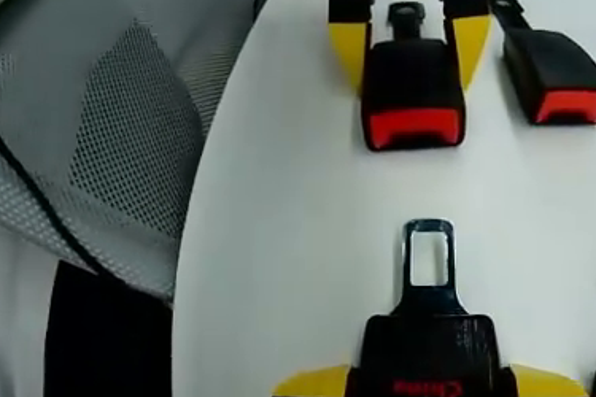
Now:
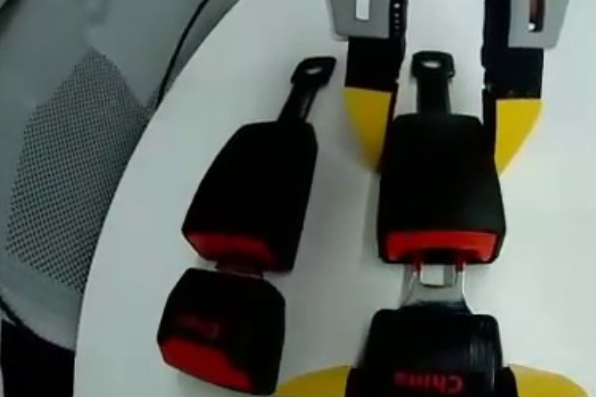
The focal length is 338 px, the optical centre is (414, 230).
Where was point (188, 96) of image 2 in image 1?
[271, 42]
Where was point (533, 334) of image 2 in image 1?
out of view
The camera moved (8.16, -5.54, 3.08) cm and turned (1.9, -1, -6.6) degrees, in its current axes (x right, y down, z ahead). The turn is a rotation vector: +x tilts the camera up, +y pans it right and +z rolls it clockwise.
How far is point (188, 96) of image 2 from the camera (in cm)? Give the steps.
In image 1: (271, 42)
Lens distortion: too large to triangulate
Depth by eye: about 20.7 cm
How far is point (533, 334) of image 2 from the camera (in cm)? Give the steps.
In image 1: out of view, so can't triangulate
Depth by eye: about 13.9 cm
